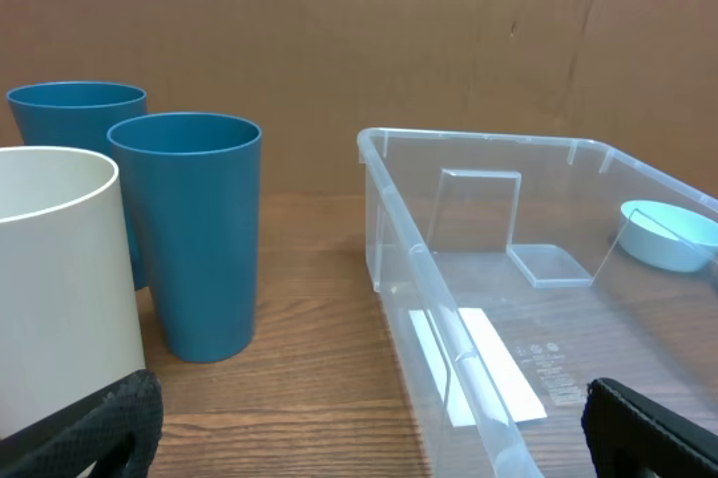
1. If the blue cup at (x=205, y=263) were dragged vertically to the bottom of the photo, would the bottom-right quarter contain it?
No.
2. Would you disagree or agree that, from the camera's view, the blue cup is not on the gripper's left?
Disagree.
